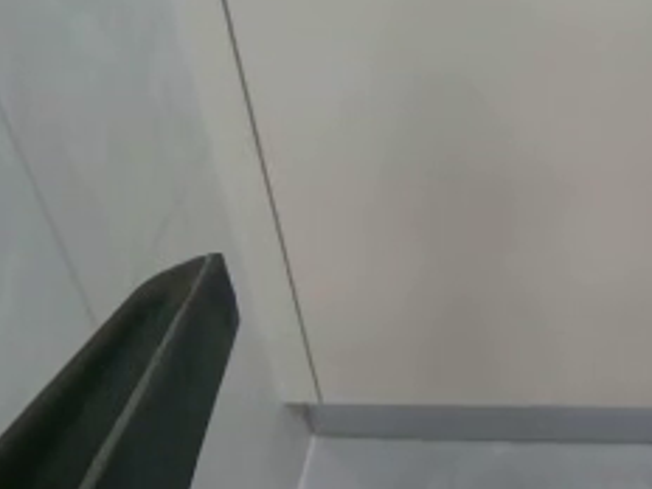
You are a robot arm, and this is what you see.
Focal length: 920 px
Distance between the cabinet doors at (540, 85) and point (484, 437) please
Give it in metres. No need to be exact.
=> 0.38 metres
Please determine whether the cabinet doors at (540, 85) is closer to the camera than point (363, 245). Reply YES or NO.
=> YES
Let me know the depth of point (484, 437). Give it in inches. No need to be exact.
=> 33 inches
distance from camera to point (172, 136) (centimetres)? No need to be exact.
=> 61 centimetres
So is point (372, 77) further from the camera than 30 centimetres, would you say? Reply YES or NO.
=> YES
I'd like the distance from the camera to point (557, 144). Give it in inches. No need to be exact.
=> 24 inches
